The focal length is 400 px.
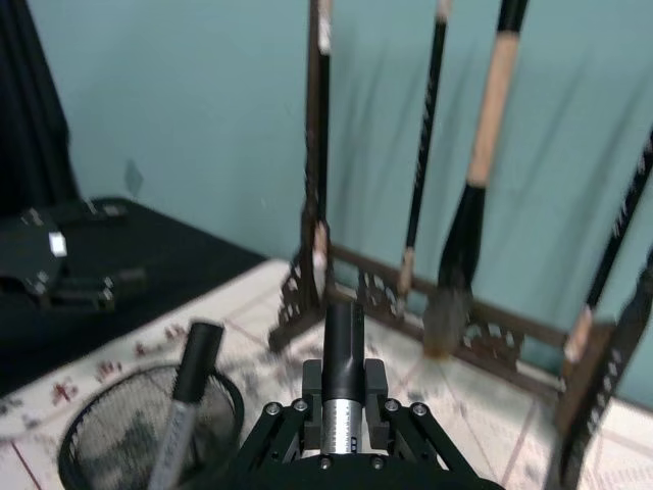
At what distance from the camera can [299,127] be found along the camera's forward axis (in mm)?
471

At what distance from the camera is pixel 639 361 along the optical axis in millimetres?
336

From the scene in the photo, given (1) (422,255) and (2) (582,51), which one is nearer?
(2) (582,51)

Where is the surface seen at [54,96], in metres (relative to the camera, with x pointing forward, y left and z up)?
(0.792, 0.536, 0.296)

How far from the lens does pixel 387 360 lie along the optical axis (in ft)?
1.264

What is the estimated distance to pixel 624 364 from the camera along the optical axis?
0.239 meters

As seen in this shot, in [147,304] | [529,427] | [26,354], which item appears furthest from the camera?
[147,304]

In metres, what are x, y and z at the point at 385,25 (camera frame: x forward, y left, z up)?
(0.372, -0.057, 0.205)

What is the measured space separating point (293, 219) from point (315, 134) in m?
0.217

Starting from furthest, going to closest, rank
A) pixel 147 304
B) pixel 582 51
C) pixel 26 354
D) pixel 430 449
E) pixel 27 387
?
pixel 147 304 > pixel 26 354 > pixel 27 387 > pixel 582 51 > pixel 430 449

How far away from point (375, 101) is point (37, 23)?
0.734 m

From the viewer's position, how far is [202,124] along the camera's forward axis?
0.570 meters

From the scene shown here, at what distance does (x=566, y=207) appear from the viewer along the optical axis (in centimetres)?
33.4

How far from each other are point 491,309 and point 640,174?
0.414 ft

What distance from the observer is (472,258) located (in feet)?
0.873

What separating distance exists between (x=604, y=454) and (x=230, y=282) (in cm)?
40.5

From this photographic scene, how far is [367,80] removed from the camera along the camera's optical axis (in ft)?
1.312

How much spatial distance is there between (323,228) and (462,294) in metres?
0.130

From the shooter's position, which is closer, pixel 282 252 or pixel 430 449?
pixel 430 449

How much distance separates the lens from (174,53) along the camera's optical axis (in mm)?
554

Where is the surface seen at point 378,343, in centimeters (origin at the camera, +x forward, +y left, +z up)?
(40.6, -5.4, -9.9)

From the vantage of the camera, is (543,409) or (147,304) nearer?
(543,409)

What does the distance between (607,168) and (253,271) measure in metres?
0.398
